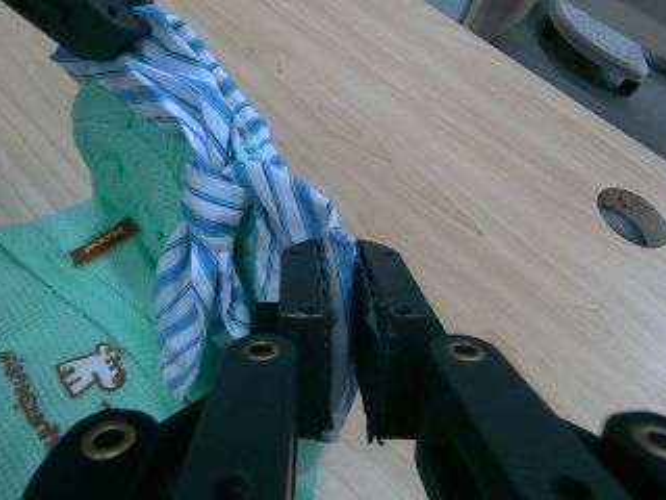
[request] What's the camera depth reading for the point at (625, 290)? Answer in m. Round it.
[reply] Close to 0.27 meters.
[request] What's the camera's distance to the small brown tag at (103, 244)? Answer in m. Round it.
[reply] Around 0.20 meters.
[request] Compare the depth of the striped cloth at (223, 198) and the point at (631, 386). Which is farther?
[reply] That would be the point at (631, 386).
[request] How much more depth does the point at (290, 61) have than the point at (229, 292)? Answer in m. Round it.
[reply] Roughly 0.21 meters.
[request] Depth estimate for the point at (646, 173), please. Answer in m. Round it.
[reply] 0.34 meters from the camera.
[request] Is the point at (642, 92) out past 1 meter from the camera?
[reply] Yes.
